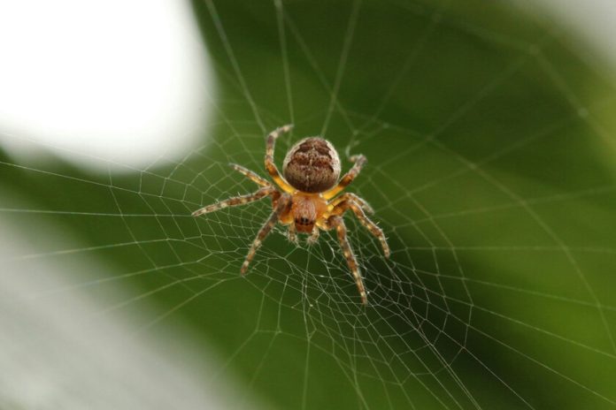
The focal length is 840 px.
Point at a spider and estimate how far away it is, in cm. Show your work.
Pixel: (307, 197)
Edges: (231, 163), (388, 246)
Size in pixels = sqrt((388 - 231)^2 + (246 - 163)^2) = 178 px
Actual size ≈ 1.4 cm
Distance from the camera = focal length * actual size / size in pixels = 840 * 1.4 / 178 = 6.6 cm
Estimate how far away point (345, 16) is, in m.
0.047
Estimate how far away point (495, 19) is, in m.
0.042
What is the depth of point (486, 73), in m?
0.045
